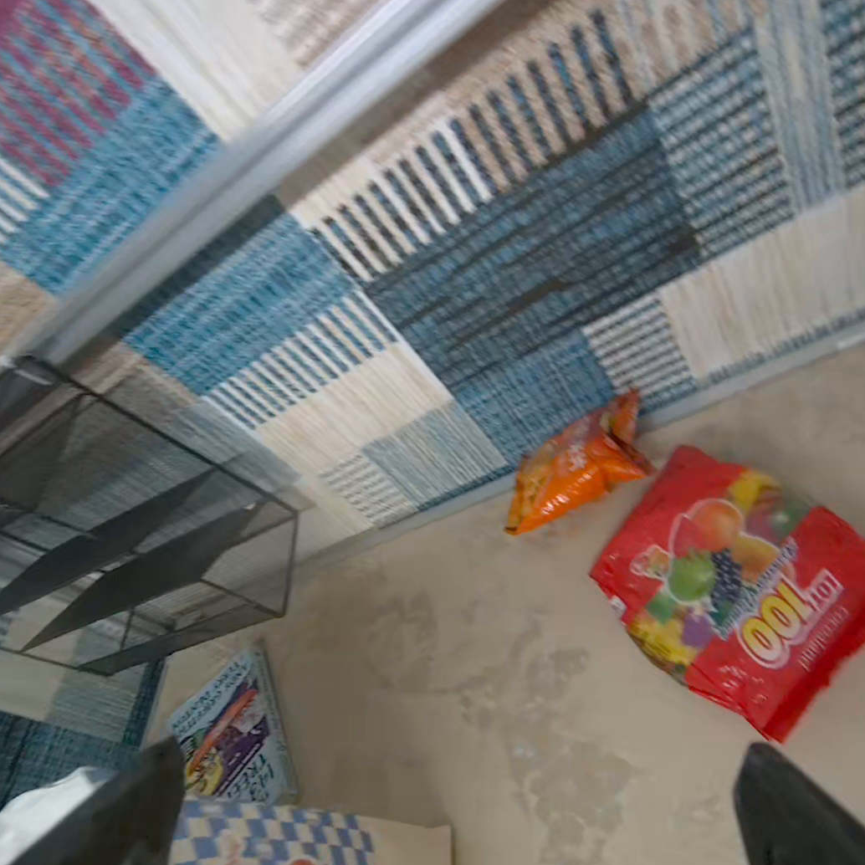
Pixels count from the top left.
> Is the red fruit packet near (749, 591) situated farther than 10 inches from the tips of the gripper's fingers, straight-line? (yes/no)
Yes.
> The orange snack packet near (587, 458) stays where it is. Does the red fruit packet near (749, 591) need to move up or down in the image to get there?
Up.
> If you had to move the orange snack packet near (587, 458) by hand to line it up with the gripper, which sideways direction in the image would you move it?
Left.
